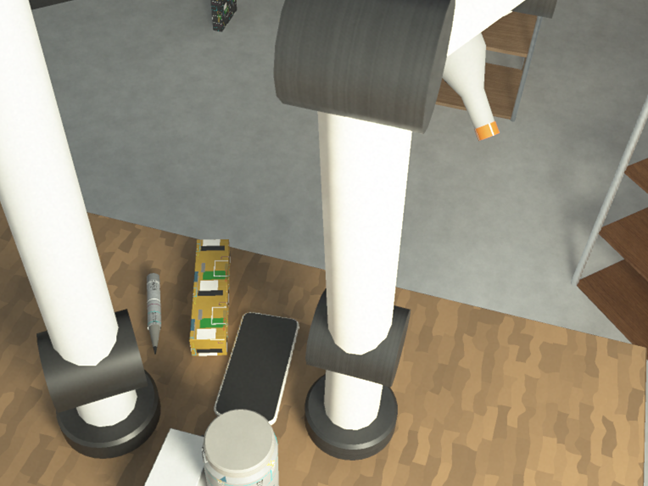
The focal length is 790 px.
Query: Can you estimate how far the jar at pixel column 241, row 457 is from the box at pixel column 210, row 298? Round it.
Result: It's about 29 centimeters.
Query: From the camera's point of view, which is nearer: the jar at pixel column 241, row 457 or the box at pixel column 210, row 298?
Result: The nearer one is the jar.
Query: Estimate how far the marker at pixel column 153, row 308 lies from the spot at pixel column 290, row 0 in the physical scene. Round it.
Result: Roughly 68 centimeters.
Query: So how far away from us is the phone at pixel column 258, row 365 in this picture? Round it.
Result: Roughly 102 centimeters.
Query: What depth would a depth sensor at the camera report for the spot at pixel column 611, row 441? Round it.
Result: Looks like 97 centimeters.
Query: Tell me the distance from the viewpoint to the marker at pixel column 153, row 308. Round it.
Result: It's roughly 106 centimeters from the lens.
